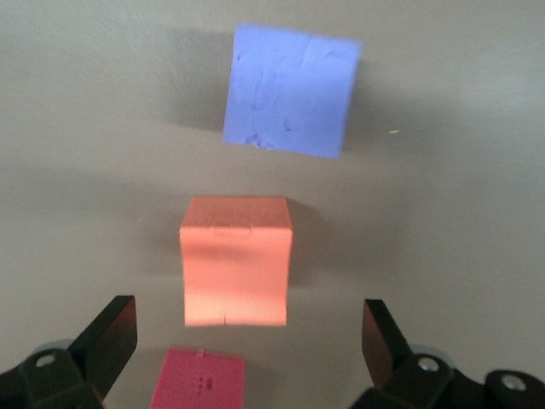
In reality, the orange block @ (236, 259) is 60 mm wide.
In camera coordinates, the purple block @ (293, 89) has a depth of 191 mm.
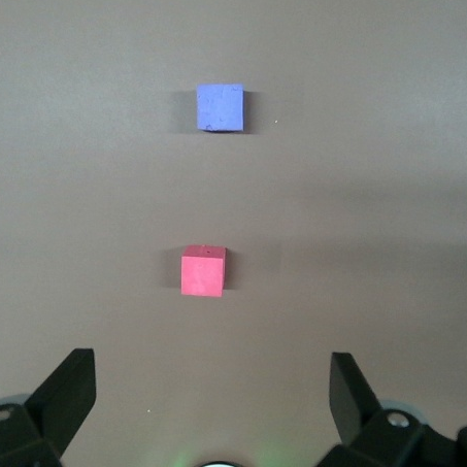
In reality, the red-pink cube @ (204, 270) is 64 mm wide.
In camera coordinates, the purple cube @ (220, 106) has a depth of 531 mm.
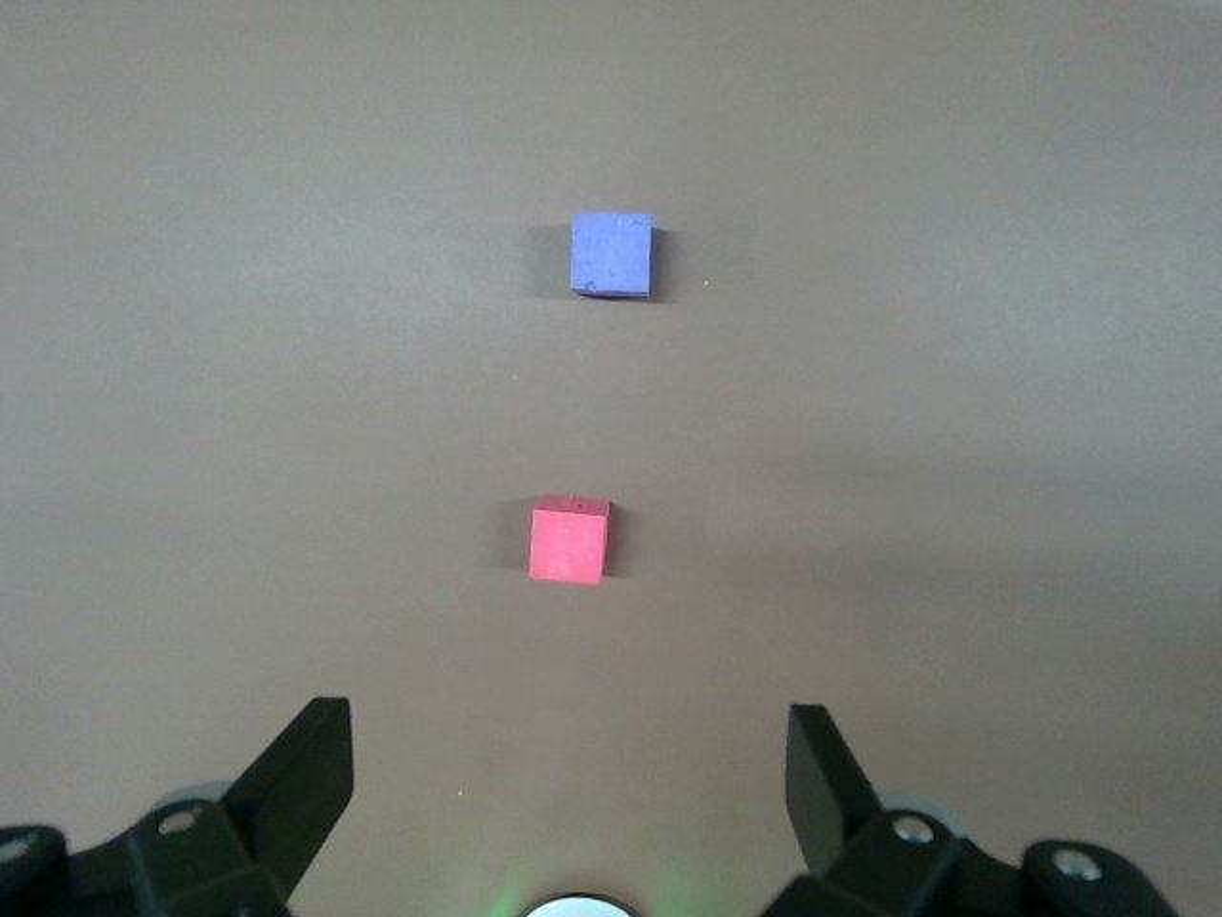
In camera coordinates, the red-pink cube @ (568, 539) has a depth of 609 mm.
